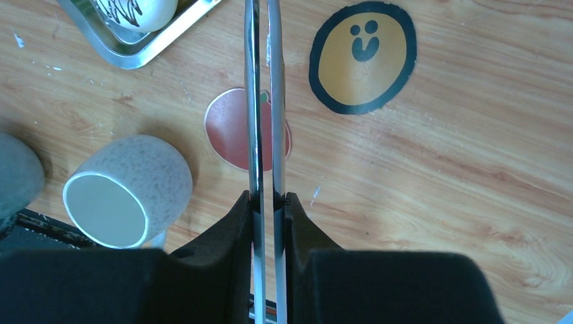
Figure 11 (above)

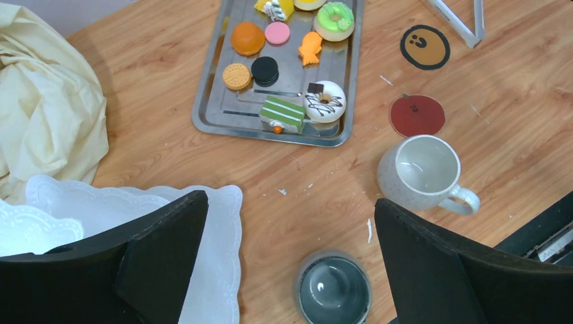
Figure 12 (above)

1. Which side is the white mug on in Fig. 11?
left
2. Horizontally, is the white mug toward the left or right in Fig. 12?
right
